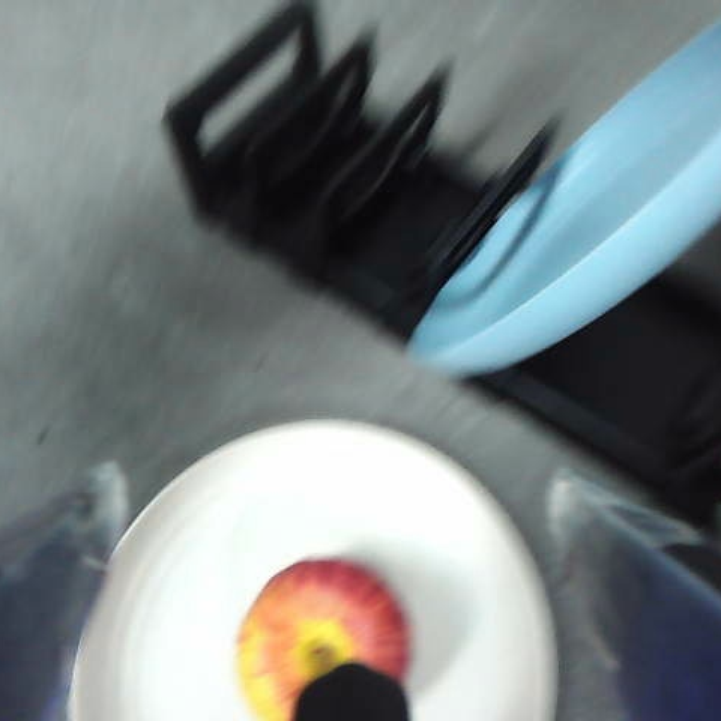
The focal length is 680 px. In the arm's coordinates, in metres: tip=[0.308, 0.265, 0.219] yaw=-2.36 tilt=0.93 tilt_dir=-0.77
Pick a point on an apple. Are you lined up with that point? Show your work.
Apple: pixel (322, 639)
Going straight down, the gripper lands at: (340, 624)
Gap right in the image ~ -0.006 m
Gap up in the image ~ -0.004 m
Image right, in the arm's axes = (cos(yaw), sin(yaw)) = (cos(-2.36), sin(-2.36)) = (-0.710, -0.704)
Image up, in the arm's axes = (-sin(yaw), cos(yaw)) = (0.704, -0.710)
Move = gap right * image right + gap up * image up = -0.006 * (-0.710, -0.704) + (-0.004) * (0.704, -0.710) = (0.001, 0.007) m
Goal = tip + move = (0.308, 0.265) + (0.001, 0.007) = (0.309, 0.272) m
Distance to move = sqrt(0.001**2 + 0.007**2) = 0.007 m
Lined up (within 0.02 m)? 0.007 < 0.02, so yes
